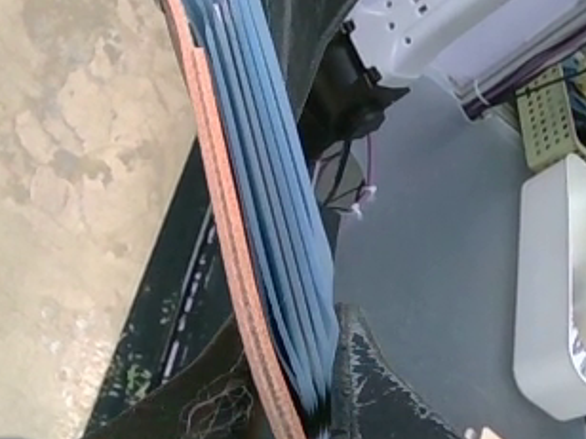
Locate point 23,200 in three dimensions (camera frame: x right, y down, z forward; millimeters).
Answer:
(-189, -14, 533)

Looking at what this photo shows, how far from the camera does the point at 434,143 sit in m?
0.900

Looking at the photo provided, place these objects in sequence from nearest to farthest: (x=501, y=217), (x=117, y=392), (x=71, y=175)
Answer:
(x=117, y=392)
(x=71, y=175)
(x=501, y=217)

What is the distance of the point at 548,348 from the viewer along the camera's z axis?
0.762 meters

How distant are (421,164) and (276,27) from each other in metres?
0.724

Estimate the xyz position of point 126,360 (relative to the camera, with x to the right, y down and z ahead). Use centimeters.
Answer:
(-11.6, 9.9, 53.2)

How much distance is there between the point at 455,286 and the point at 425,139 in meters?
0.194

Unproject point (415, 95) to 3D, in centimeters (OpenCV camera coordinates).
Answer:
(15.5, -15.5, 91.9)

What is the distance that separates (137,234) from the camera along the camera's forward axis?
22.90 inches

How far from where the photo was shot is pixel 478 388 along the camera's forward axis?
74.8 cm

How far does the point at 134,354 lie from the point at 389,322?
26.5cm

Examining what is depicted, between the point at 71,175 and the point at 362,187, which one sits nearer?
the point at 71,175

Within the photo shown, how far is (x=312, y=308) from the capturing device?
0.096 m

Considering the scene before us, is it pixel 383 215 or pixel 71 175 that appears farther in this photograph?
pixel 383 215

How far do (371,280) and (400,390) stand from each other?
62.5 cm

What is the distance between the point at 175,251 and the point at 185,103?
15.1 cm

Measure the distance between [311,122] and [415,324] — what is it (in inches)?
8.95

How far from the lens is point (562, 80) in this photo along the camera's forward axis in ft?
3.329

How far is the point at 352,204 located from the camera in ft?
2.446

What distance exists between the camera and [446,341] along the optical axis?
2.456 feet

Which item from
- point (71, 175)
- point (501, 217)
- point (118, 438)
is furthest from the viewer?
point (501, 217)

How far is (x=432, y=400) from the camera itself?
697mm

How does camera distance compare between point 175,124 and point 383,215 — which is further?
point 383,215
